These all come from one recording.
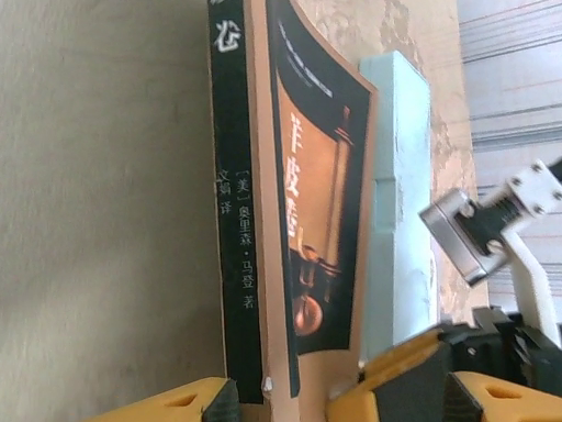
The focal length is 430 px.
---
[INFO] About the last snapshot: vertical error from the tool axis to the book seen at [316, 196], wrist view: Up by 8 millimeters
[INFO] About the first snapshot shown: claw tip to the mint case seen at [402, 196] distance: 191 millimeters
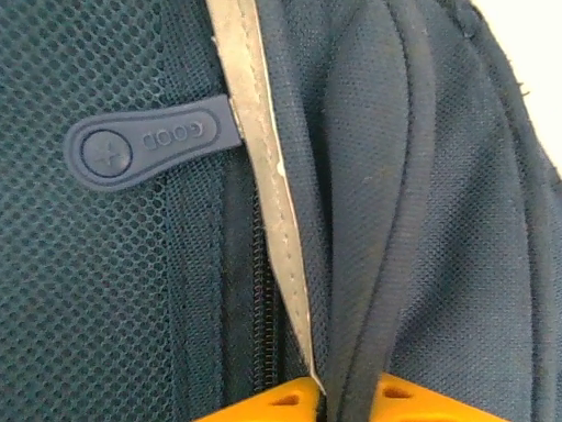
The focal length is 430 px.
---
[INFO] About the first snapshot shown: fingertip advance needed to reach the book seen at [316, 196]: 102 millimeters
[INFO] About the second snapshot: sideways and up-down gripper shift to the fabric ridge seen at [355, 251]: Right by 2 millimeters, up by 35 millimeters
